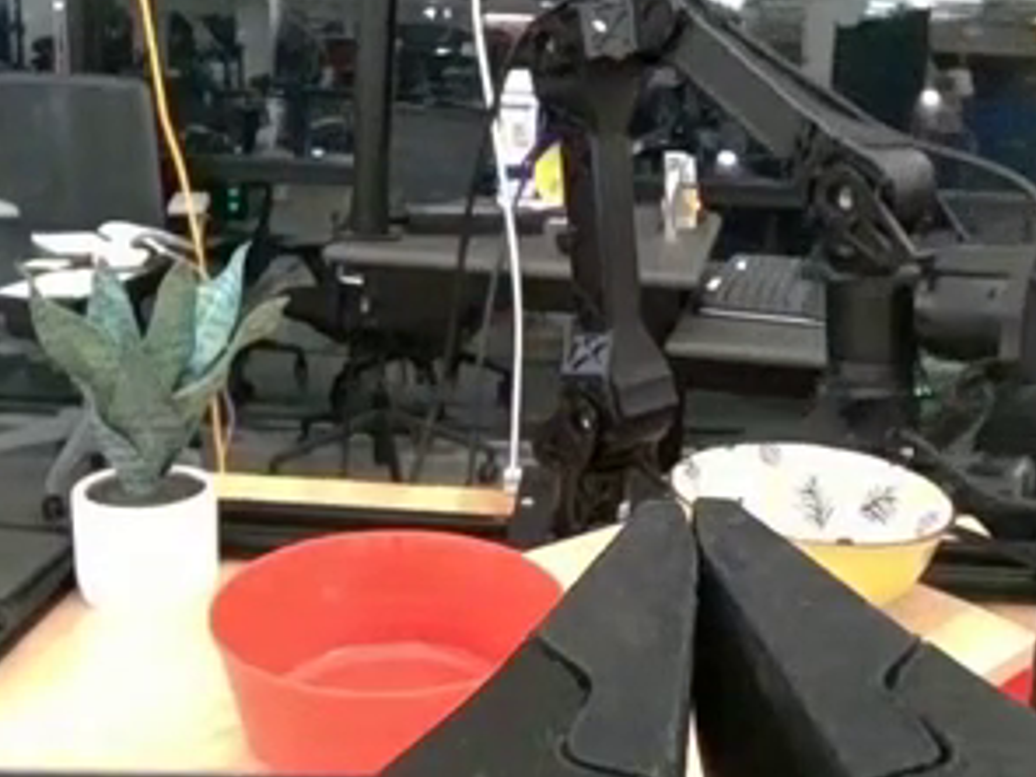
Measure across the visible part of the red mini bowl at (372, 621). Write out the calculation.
Actual size ≈ 10.8 cm
Edges: (245, 723), (474, 539)
Size in pixels = sqrt((474 - 245)^2 + (723 - 539)^2) = 294 px
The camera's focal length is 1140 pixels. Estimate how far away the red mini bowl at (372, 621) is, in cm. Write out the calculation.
Depth = focal length * actual size / size in pixels = 1140 * 10.8 / 294 = 41.9 cm
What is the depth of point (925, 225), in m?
0.670
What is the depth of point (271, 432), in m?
4.052
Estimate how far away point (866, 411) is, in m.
0.673
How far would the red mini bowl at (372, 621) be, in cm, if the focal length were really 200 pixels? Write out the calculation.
Depth = focal length * actual size / size in pixels = 200 * 10.8 / 294 = 7.3 cm
